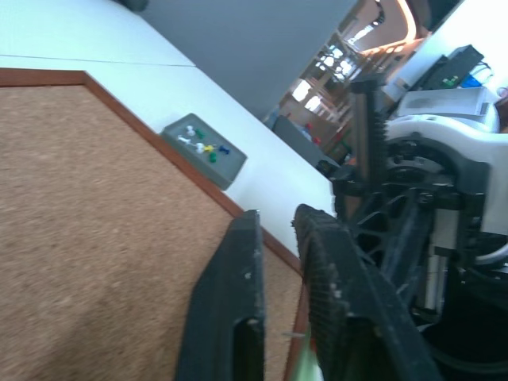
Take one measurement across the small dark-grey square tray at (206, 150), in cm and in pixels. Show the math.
Real span ~ 8.9 cm
Opposite edges: (173, 123), (237, 175)
Span in the image = sqrt((237 - 173)**2 + (175 - 123)**2) = 82 px
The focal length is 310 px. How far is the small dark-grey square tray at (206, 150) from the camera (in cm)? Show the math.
Depth = focal length * real span / span in the image = 310 * 8.9 / 82 = 33.6 cm
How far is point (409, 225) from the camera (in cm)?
11.1
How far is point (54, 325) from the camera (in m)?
0.126
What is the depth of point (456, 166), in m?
0.123
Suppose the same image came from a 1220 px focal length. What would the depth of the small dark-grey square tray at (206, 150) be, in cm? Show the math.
Depth = focal length * real span / span in the image = 1220 * 8.9 / 82 = 132.4 cm
